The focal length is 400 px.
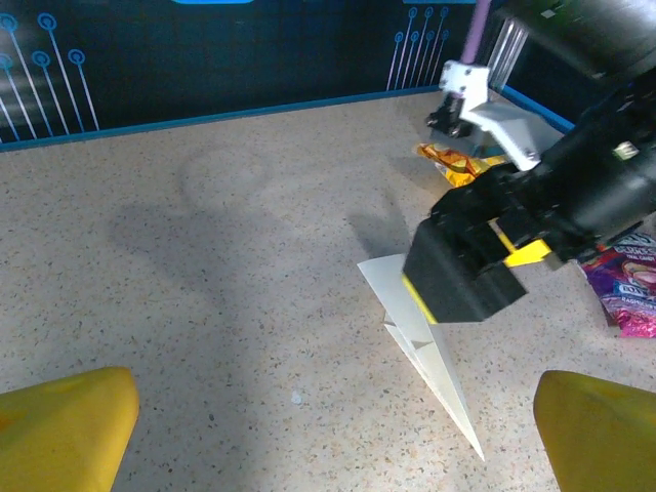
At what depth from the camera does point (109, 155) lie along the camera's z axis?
0.495m

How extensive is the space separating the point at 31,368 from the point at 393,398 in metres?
0.278

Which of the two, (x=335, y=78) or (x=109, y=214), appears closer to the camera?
(x=109, y=214)

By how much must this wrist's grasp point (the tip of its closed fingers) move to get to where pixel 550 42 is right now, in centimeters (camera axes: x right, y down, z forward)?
(8.6, -11.4, 6.1)

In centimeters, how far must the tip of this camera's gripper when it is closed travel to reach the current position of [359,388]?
24.3

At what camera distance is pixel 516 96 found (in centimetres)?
85.1

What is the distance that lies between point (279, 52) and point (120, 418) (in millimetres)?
632

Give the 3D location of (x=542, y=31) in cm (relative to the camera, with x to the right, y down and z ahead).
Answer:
(8.3, -8.3, 15.3)

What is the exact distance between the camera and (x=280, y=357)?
0.331m

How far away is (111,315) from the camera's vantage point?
0.338m

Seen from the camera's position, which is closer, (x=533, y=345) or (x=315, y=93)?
(x=533, y=345)

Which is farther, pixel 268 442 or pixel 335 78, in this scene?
pixel 335 78

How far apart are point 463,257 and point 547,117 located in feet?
2.434

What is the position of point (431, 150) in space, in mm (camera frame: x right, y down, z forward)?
(136, -126, 527)

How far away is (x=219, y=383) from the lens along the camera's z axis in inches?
12.14

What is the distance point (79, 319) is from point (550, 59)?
2.970 feet

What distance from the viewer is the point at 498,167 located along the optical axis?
20.7 cm

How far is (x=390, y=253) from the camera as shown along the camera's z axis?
0.437m

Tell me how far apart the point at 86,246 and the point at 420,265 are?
0.332m

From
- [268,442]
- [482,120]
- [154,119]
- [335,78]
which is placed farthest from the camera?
[335,78]

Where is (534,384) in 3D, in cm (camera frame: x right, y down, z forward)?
(18.0, 12.1, 34.5)

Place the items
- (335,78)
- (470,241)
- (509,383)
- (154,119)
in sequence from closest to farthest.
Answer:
(470,241) < (509,383) < (154,119) < (335,78)

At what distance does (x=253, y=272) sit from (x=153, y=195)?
0.163 metres

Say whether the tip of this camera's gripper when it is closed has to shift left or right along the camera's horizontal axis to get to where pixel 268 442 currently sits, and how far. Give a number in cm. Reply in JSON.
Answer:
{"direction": "left", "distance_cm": 4.4}

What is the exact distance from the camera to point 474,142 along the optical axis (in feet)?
0.784

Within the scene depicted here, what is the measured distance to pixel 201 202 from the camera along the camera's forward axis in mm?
455

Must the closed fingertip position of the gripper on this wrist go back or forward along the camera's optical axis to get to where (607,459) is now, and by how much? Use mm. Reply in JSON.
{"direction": "back", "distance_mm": 23}
